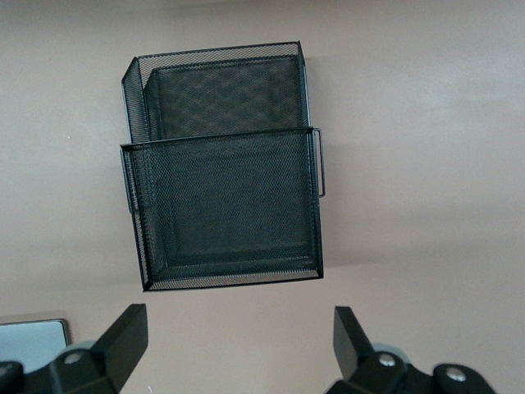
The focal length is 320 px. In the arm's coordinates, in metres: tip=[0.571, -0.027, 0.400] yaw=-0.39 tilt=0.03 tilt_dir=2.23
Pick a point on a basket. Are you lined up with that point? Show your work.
Basket: pixel (225, 203)
Spot straight below the gripper: (262, 210)
Gap right in the picture ~ -0.065 m
Gap up in the picture ~ 0.013 m
Picture right, in the arm's axes = (cos(yaw), sin(yaw)) = (cos(-0.39), sin(-0.39)) = (0.925, -0.380)
Picture up, in the arm's axes = (-sin(yaw), cos(yaw)) = (0.380, 0.925)
Move = gap right * picture right + gap up * picture up = -0.065 * (0.925, -0.380) + 0.013 * (0.380, 0.925) = (-0.055, 0.037) m
Target = tip + move = (0.571, -0.027) + (-0.055, 0.037) = (0.516, 0.010) m
Length of the move = sqrt((-0.055)**2 + 0.037**2) = 0.066 m
Lined up (within 0.02 m)? 0.066 >= 0.02, so no
